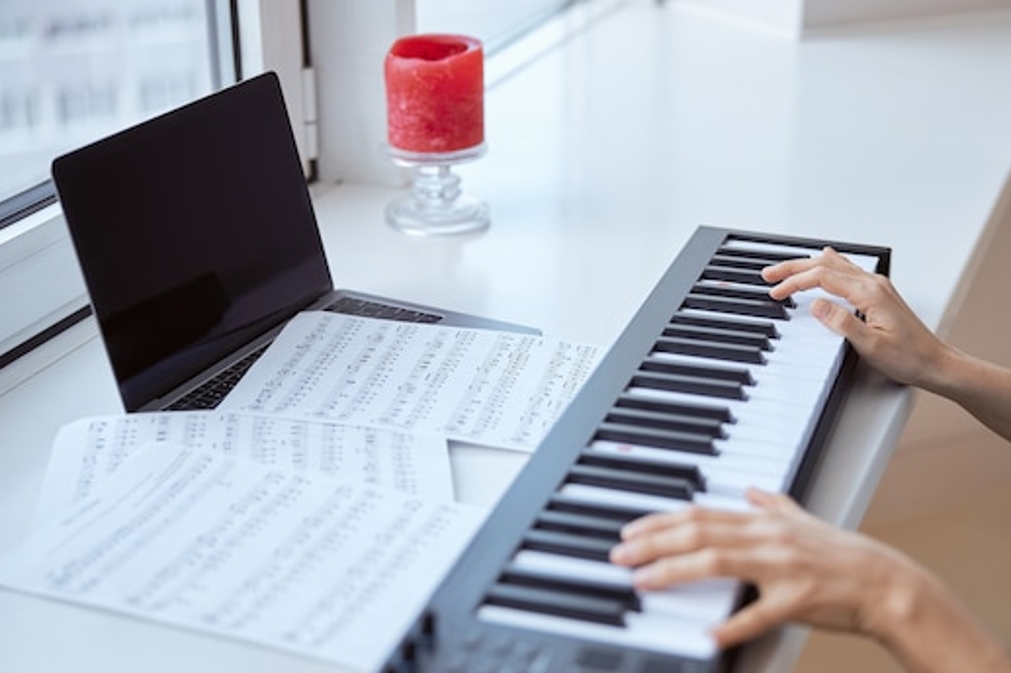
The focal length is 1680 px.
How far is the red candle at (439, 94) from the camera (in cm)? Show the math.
Edge pixels: (433, 33), (433, 155)
Real span ≈ 11.0 cm
Span in the image = 155 - 33 = 122 px
Depth = focal length * real span / span in the image = 1680 * 11.0 / 122 = 151.5 cm
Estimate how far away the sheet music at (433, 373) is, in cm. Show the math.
Edge pixels: (219, 408), (601, 351)
Real span ≈ 28.3 cm
Span in the image = sqrt((601 - 219)^2 + (408 - 351)^2) = 386 px
Depth = focal length * real span / span in the image = 1680 * 28.3 / 386 = 123.2 cm
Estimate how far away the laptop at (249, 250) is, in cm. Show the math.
Edge pixels: (53, 163), (525, 328)
Real span ≈ 36.4 cm
Span in the image = sqrt((525 - 53)^2 + (328 - 163)^2) = 500 px
Depth = focal length * real span / span in the image = 1680 * 36.4 / 500 = 122.3 cm
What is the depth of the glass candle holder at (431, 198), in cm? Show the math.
Edge pixels: (385, 212), (490, 212)
Real span ≈ 9.8 cm
Span in the image = 490 - 385 = 105 px
Depth = focal length * real span / span in the image = 1680 * 9.8 / 105 = 156.8 cm
